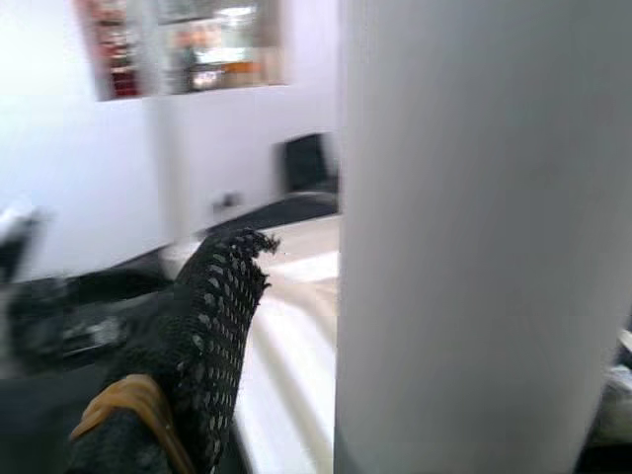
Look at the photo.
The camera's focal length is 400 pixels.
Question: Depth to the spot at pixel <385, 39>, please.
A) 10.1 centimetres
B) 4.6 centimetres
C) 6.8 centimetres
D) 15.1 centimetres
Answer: C

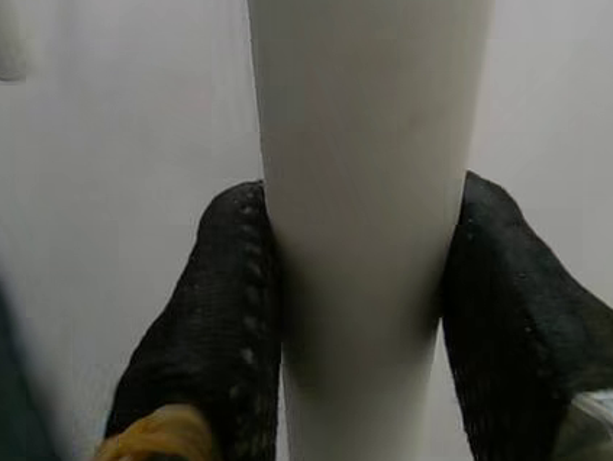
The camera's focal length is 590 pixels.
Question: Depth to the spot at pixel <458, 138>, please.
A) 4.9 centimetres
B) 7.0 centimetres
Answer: B

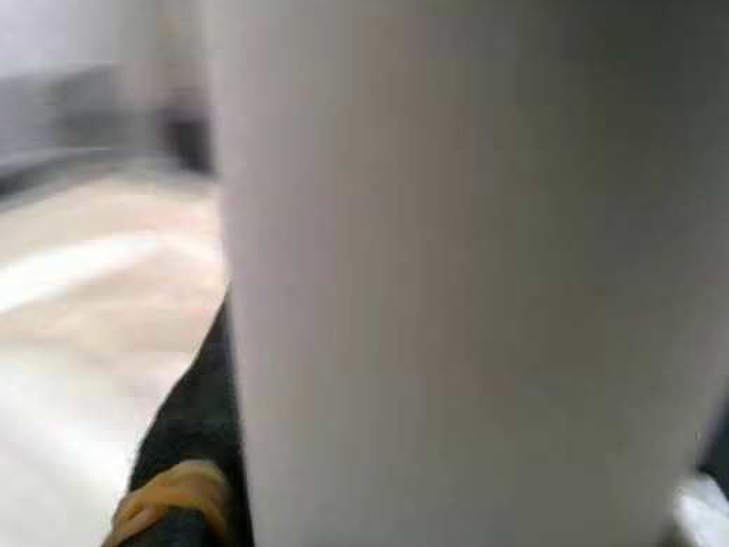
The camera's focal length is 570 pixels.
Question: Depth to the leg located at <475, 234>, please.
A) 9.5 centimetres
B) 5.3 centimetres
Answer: B

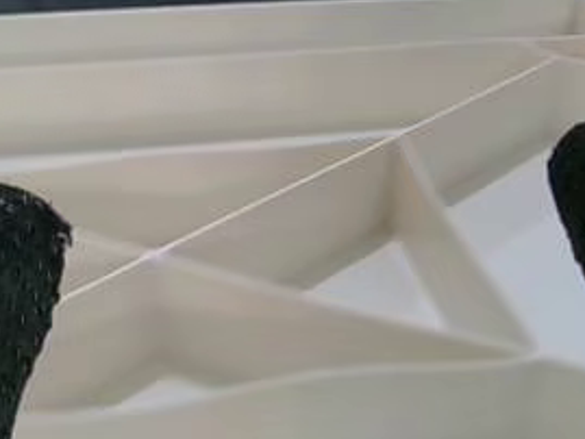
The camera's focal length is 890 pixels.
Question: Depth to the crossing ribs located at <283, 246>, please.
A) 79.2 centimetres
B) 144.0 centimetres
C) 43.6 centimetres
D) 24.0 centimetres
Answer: D

